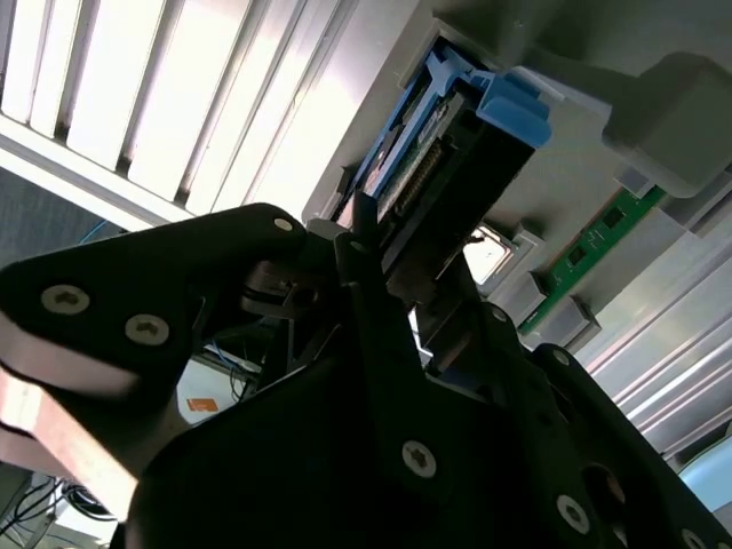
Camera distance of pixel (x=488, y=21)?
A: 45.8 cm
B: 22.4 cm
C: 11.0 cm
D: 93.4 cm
B: 22.4 cm
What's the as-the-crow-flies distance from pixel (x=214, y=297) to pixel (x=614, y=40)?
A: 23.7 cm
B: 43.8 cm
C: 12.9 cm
A: 23.7 cm
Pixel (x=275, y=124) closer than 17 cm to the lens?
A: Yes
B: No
B: No
